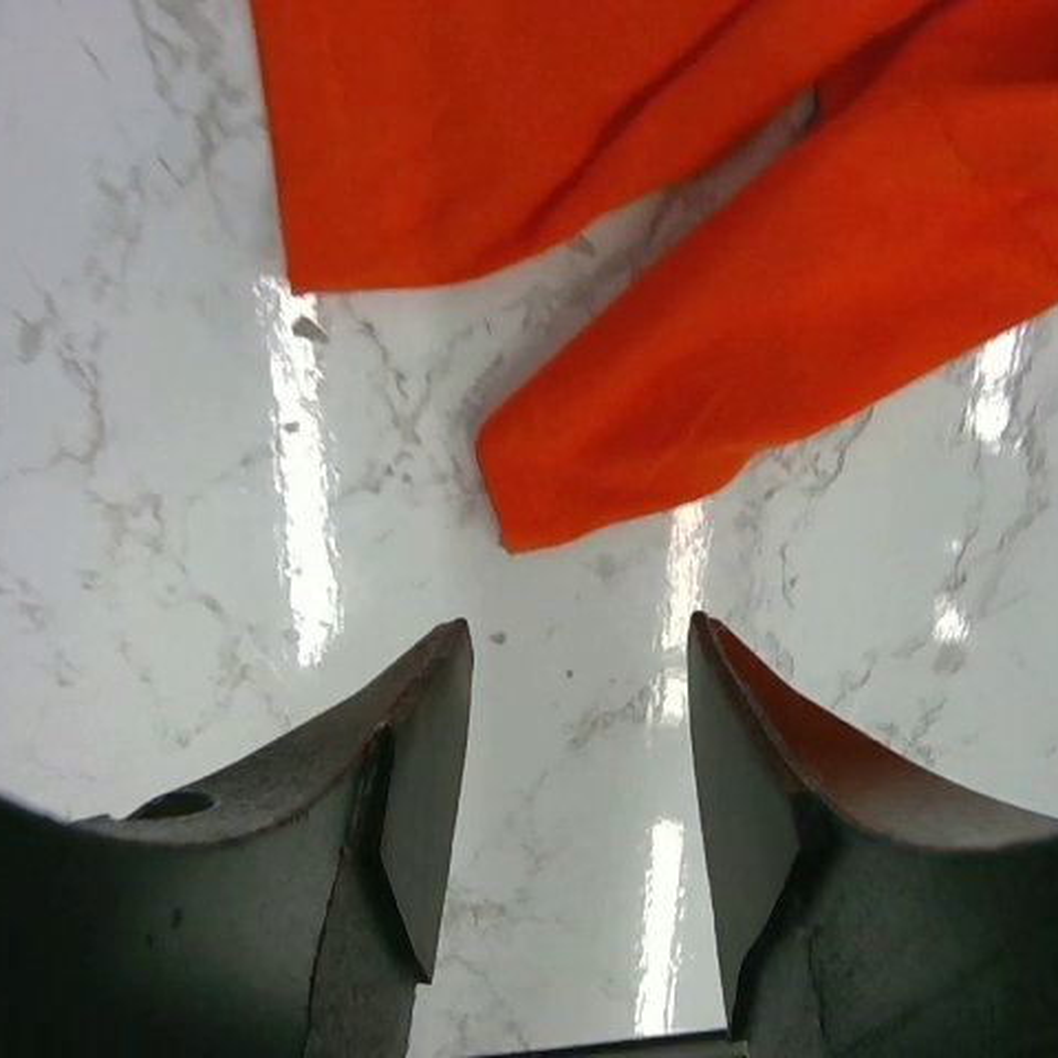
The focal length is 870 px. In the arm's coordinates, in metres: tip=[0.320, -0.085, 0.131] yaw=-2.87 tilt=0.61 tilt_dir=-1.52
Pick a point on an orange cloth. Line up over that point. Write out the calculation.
Orange cloth: at (997, 148)
Going straight down, the gripper lands at: (521, 489)
Gap right in the image ~ 0.121 m
Gap up in the image ~ 0.092 m
Image right, in the arm's axes = (cos(yaw), sin(yaw)) = (cos(-2.87), sin(-2.87)) = (-0.963, -0.268)
Image up, in the arm's axes = (-sin(yaw), cos(yaw)) = (0.268, -0.963)
Move = gap right * image right + gap up * image up = 0.121 * (-0.963, -0.268) + 0.092 * (0.268, -0.963) = (-0.092, -0.121) m
New position = tip + move = (0.320, -0.085) + (-0.092, -0.121) = (0.228, -0.206) m
Distance to move = sqrt((-0.092)**2 + (-0.121)**2) = 0.152 m
Lined up to begin with (within 0.02 m)? 0.152 >= 0.02, so no
